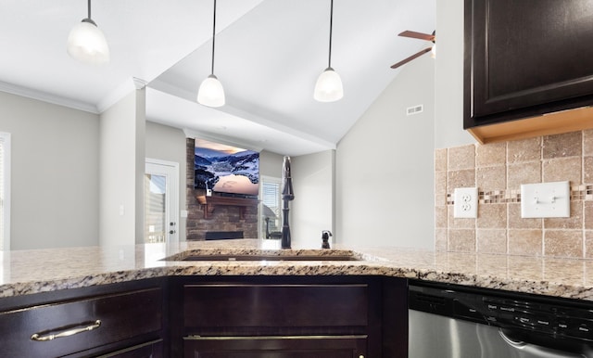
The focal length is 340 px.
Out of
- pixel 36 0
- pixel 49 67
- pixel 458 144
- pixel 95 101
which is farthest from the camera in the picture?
pixel 95 101

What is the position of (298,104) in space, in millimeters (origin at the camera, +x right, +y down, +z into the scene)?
(33, -1076, 4895)

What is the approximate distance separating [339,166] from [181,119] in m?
2.93

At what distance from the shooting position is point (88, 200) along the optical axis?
3.70 metres

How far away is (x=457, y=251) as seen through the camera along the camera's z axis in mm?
1332

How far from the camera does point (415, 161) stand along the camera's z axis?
5195 millimetres

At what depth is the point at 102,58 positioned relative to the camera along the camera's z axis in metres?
1.54

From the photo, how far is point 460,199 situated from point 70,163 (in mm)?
3809

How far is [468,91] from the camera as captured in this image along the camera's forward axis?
42.9 inches

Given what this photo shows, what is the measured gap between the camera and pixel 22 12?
2.30 m

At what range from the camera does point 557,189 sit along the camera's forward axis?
3.76 ft

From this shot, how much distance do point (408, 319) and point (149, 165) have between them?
4352mm

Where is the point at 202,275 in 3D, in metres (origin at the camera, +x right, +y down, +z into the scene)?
(-0.27, 0.28, 0.98)

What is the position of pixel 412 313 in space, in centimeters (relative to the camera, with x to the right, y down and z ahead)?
(32, 37, 92)

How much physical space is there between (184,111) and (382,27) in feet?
8.79

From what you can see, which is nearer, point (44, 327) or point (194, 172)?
point (44, 327)

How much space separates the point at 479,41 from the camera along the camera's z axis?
3.48 ft

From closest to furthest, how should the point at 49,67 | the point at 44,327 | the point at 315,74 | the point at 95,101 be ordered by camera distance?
the point at 44,327, the point at 49,67, the point at 95,101, the point at 315,74

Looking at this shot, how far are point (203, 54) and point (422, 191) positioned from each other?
3565 mm

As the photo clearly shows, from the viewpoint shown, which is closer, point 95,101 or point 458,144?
point 458,144

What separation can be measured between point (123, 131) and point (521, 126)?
11.1 ft

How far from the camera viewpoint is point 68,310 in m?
0.79

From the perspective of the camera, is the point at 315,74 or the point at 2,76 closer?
the point at 2,76
